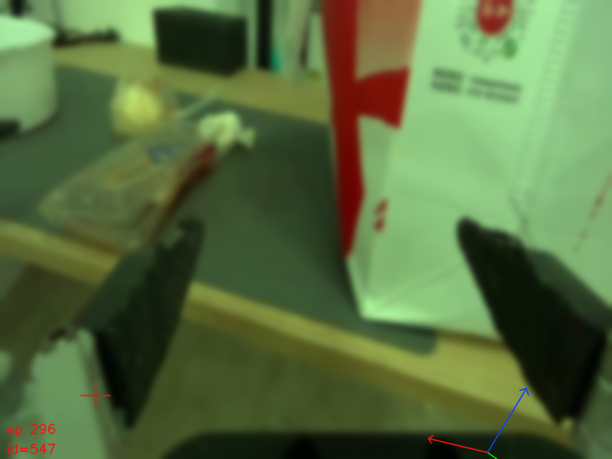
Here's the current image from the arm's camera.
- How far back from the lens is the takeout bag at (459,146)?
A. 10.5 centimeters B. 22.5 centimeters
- B. 22.5 centimeters
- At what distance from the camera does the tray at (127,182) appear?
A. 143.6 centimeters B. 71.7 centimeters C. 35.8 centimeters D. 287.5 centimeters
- C. 35.8 centimeters
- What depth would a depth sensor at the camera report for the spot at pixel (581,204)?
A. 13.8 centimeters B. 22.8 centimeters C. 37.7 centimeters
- B. 22.8 centimeters
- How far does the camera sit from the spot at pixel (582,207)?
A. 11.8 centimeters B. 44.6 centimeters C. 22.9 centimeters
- C. 22.9 centimeters
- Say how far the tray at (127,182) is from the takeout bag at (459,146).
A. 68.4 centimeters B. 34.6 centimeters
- B. 34.6 centimeters
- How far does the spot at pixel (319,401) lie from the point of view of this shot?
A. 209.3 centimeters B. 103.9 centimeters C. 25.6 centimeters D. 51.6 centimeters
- B. 103.9 centimeters
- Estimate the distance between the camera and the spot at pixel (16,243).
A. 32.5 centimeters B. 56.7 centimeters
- A. 32.5 centimeters
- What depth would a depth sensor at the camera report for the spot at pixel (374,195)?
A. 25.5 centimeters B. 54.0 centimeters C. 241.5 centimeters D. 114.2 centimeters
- A. 25.5 centimeters
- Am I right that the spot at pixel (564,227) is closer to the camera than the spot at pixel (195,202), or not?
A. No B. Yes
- B. Yes
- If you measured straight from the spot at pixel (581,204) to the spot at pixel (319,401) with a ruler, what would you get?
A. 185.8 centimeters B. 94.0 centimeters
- B. 94.0 centimeters
